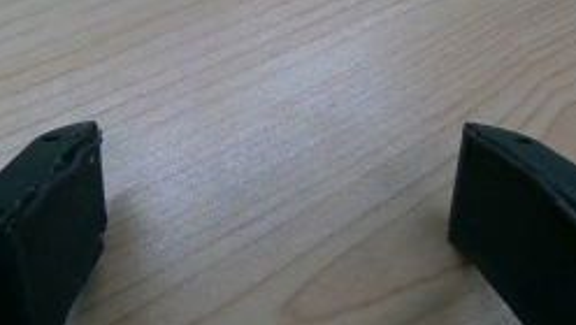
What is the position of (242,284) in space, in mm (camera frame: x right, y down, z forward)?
(-9, 24, 101)

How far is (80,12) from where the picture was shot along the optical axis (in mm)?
124

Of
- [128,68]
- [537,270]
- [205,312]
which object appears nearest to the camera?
[537,270]

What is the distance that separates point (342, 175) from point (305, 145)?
0.01 m

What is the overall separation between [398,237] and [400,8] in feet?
0.21

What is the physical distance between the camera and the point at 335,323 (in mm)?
100

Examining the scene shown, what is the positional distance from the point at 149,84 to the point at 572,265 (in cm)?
9.0

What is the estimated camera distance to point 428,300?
10.4cm

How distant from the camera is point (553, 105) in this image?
127mm

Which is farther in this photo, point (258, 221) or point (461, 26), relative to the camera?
point (461, 26)

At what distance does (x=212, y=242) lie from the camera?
0.340 ft

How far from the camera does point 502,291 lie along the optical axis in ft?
0.28

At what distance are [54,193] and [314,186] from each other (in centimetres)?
5.7

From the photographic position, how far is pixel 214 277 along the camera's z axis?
3.98 inches

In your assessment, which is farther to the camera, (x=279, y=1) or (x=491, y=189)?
(x=279, y=1)

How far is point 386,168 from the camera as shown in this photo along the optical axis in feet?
0.38

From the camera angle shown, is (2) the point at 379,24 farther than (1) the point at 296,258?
Yes

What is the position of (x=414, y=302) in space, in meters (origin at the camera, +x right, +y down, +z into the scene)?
(0.024, 0.027, 0.104)

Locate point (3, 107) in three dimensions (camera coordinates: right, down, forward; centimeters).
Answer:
(-6.7, -1.3, 11.1)

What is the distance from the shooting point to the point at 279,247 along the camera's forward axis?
0.10 metres

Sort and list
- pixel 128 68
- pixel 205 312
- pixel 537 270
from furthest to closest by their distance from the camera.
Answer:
1. pixel 128 68
2. pixel 205 312
3. pixel 537 270

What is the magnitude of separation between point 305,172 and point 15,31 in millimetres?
82

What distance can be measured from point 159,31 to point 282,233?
0.197 ft
